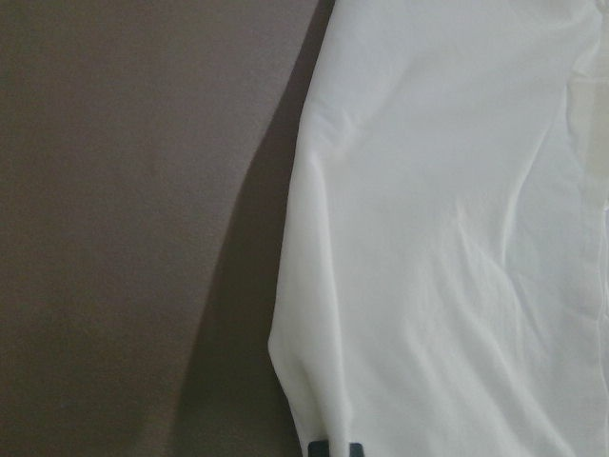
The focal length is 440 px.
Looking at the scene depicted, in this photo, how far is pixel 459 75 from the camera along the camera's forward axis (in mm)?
290

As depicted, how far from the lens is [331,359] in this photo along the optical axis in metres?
0.164

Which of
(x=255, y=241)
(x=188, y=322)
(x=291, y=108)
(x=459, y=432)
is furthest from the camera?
(x=459, y=432)

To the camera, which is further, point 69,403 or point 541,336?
point 541,336

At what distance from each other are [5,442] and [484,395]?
22.6 cm

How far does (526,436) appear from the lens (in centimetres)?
26.5

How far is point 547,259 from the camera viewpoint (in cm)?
31.3

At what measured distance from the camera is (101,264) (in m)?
0.147

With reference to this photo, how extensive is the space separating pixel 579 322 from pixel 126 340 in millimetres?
318

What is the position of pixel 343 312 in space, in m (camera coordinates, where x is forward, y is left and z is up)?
(0.201, -0.018, -0.037)

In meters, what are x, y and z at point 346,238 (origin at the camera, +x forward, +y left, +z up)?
(0.209, -0.020, -0.003)

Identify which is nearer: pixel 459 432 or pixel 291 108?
pixel 291 108

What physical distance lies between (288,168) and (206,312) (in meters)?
0.073

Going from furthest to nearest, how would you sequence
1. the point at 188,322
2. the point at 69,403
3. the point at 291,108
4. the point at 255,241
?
the point at 291,108, the point at 255,241, the point at 188,322, the point at 69,403

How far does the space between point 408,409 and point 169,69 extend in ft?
0.609

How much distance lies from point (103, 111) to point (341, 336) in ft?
0.432

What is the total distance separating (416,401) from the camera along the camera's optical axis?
21.6 centimetres

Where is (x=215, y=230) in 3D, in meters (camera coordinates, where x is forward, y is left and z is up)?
(0.173, 0.035, 0.000)

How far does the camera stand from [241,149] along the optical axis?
0.186 metres

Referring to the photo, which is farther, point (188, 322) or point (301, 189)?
point (301, 189)

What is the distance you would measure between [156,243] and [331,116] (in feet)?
0.344

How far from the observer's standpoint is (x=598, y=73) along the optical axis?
0.432 m

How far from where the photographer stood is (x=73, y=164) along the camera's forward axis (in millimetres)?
148
